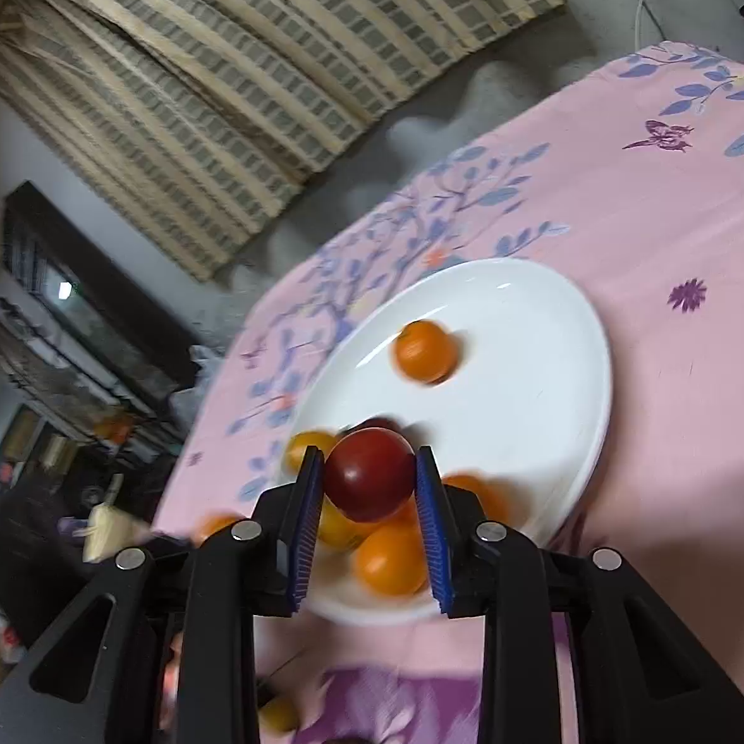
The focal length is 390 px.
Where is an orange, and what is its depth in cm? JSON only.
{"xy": [424, 349], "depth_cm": 25.9}
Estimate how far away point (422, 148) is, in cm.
90.1
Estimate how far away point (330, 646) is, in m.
0.195
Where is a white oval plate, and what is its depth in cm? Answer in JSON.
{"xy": [523, 409], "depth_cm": 20.8}
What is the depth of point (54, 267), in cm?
121.8
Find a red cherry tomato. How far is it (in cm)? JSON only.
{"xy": [372, 466], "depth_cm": 11.0}
